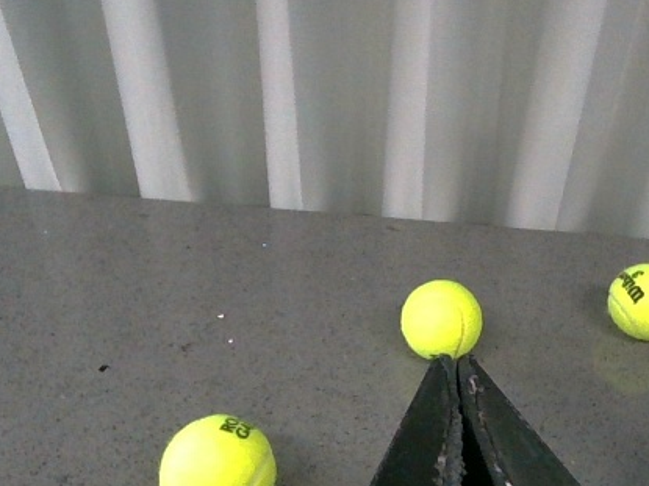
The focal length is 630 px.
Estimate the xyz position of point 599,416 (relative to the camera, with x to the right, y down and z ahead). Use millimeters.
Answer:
(213, 135, 462)

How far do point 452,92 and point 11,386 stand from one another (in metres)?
0.486

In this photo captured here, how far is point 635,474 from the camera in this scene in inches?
16.29

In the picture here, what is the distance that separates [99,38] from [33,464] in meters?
0.461

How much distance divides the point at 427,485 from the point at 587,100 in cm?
64.2

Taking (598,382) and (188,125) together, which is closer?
(598,382)

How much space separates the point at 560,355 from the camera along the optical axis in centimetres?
52.3

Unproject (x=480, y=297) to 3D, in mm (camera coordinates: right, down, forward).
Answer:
(153, 53, 597)

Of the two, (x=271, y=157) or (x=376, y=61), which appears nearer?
(x=376, y=61)

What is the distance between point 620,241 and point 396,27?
353 millimetres

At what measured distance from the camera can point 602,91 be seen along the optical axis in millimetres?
624

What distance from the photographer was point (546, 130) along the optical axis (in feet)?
2.142

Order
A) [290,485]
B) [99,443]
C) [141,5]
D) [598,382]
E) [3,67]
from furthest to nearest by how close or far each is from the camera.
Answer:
[3,67] > [141,5] > [598,382] > [99,443] > [290,485]

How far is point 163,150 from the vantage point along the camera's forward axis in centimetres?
74.5

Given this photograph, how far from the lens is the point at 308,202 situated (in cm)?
75.1

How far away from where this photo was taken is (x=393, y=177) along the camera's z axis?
0.719 meters

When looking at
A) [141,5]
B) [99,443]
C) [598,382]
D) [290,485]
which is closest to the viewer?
[290,485]

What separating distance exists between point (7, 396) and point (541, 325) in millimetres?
444

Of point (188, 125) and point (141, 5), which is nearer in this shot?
point (141, 5)

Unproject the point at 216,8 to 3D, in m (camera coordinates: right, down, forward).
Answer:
(-0.112, -0.246, 0.670)

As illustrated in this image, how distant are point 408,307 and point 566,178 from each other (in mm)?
291

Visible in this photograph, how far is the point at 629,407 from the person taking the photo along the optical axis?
469mm

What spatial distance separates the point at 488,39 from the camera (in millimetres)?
631
